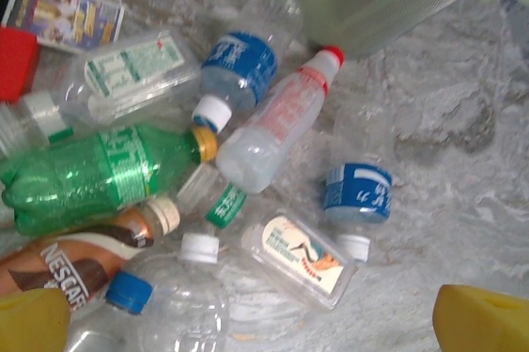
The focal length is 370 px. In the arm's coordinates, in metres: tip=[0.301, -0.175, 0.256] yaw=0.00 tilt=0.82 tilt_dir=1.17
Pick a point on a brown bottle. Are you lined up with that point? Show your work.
Brown bottle: at (61, 267)
Spot straight below the gripper: (144, 289)
Gap right in the image ≈ -0.057 m
Gap up in the image ≈ 0.014 m
Image right, in the arm's axes = (cos(yaw), sin(yaw)) = (cos(0.00), sin(0.00)) = (1.000, 0.000)
Image up, in the arm's axes = (-sin(yaw), cos(yaw)) = (0.000, 1.000)
Move = gap right * image right + gap up * image up = -0.057 * (1.000, 0.000) + 0.014 * (0.000, 1.000) = (-0.057, 0.014) m
Goal = tip + move = (0.301, -0.175) + (-0.057, 0.014) = (0.244, -0.161) m
Distance to move = sqrt((-0.057)^2 + 0.014^2) = 0.059 m
Lined up (within 0.02 m)? 0.059 >= 0.02, so no
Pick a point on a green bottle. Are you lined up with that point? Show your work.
Green bottle: at (89, 174)
Spot straight below the gripper: (144, 289)
Gap right in the image ≈ -0.047 m
Gap up in the image ≈ 0.079 m
Image right, in the arm's axes = (cos(yaw), sin(yaw)) = (cos(0.00), sin(0.00)) = (1.000, 0.000)
Image up, in the arm's axes = (-sin(yaw), cos(yaw)) = (0.000, 1.000)
Move = gap right * image right + gap up * image up = -0.047 * (1.000, 0.000) + 0.079 * (0.000, 1.000) = (-0.047, 0.079) m
Goal = tip + move = (0.301, -0.175) + (-0.047, 0.079) = (0.254, -0.096) m
Distance to move = sqrt((-0.047)^2 + 0.079^2) = 0.092 m
Lined up (within 0.02 m)? 0.092 >= 0.02, so no
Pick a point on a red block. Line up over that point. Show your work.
Red block: at (7, 61)
Spot straight below the gripper: (144, 289)
Gap right in the image ≈ -0.116 m
Gap up in the image ≈ 0.167 m
Image right, in the arm's axes = (cos(yaw), sin(yaw)) = (cos(0.00), sin(0.00)) = (1.000, 0.000)
Image up, in the arm's axes = (-sin(yaw), cos(yaw)) = (0.000, 1.000)
Move = gap right * image right + gap up * image up = -0.116 * (1.000, 0.000) + 0.167 * (0.000, 1.000) = (-0.116, 0.167) m
Goal = tip + move = (0.301, -0.175) + (-0.116, 0.167) = (0.185, -0.008) m
Distance to move = sqrt((-0.116)^2 + 0.167^2) = 0.203 m
Lined up to begin with (within 0.02 m)? 0.203 >= 0.02, so no
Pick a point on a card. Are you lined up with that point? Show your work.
Card: at (66, 11)
Spot straight below the gripper: (144, 289)
Gap right in the image ≈ -0.083 m
Gap up in the image ≈ 0.230 m
Image right, in the arm's axes = (cos(yaw), sin(yaw)) = (cos(0.00), sin(0.00)) = (1.000, 0.000)
Image up, in the arm's axes = (-sin(yaw), cos(yaw)) = (0.000, 1.000)
Move = gap right * image right + gap up * image up = -0.083 * (1.000, 0.000) + 0.230 * (0.000, 1.000) = (-0.083, 0.230) m
Goal = tip + move = (0.301, -0.175) + (-0.083, 0.230) = (0.218, 0.055) m
Distance to move = sqrt((-0.083)^2 + 0.230^2) = 0.245 m
Lined up (within 0.02 m)? 0.245 >= 0.02, so no
